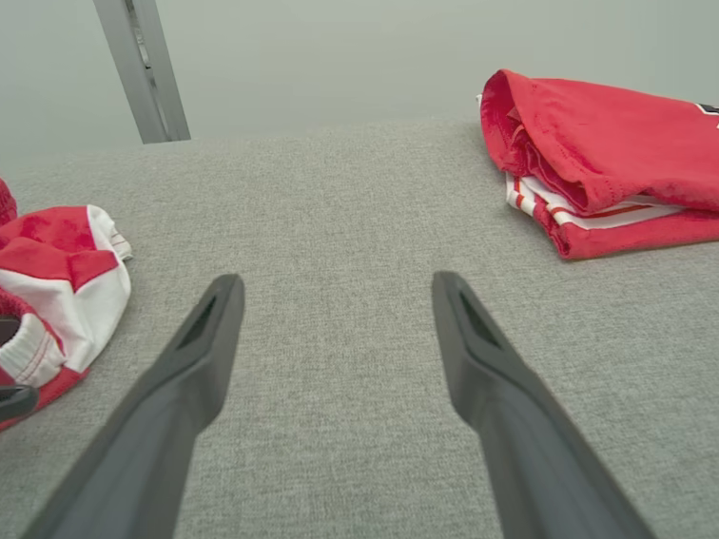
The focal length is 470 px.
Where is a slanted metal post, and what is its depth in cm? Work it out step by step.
Location: (131, 24)
Edge pixels: (104, 30), (158, 15)
Apparent size = √((158 - 104)² + (30 - 15)²) = 56 px
Real size ≈ 8.0 cm
Depth = focal length · real size / apparent size = 470 · 8.0 / 56 = 67.1 cm
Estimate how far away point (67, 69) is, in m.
0.677
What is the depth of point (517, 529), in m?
0.063
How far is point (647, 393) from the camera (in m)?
0.184
